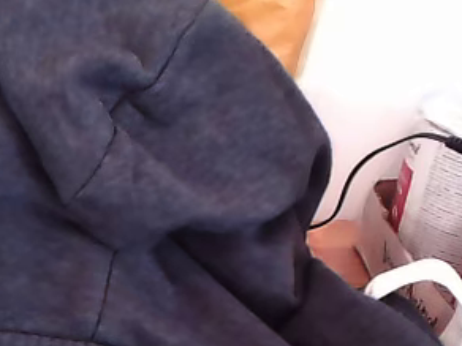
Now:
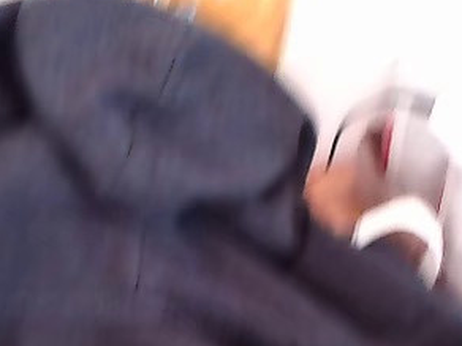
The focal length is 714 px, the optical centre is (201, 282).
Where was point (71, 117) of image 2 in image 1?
[40, 99]
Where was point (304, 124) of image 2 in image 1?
[321, 146]
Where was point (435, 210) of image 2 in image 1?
[460, 276]
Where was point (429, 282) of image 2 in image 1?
out of view
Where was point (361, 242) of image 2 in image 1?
[375, 301]
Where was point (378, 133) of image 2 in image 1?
[395, 185]
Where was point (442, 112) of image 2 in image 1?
out of view
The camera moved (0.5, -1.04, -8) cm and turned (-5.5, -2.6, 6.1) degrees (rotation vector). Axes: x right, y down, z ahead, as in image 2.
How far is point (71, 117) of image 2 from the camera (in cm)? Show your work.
In image 1: (40, 99)
Lens distortion: small
With the camera's turn undone = (40, 99) rotated by (5.5, 2.6, -6.1) degrees = (47, 43)
Parallax in y = 43 - 117 = -74 px
Pixels from centre = 43 - 282 = -239 px
Depth = (focal length * move down - pixels from centre * move ahead) / parallax = (714 * (-1.04) - (-239) * (-8)) / (-74) = (-742.56 - 1912) / (-74) = -2654.56 / (-74) = 35.9 cm
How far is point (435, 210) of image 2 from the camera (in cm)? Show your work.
In image 1: (460, 276)
Lens distortion: small
With the camera's turn undone = (460, 276) rotated by (5.5, 2.6, -6.1) degrees = (493, 177)
Parallax in x = 493 - 435 = 58 px
Pixels from centre = 493 - 201 = 292 px
Depth = (focal length * move right - pixels from centre * move ahead) / parallax = (714 * 0.5 - 292 * (-8)) / 58 = (357 - (-2336)) / 58 = 2693 / 58 = 46.4 cm
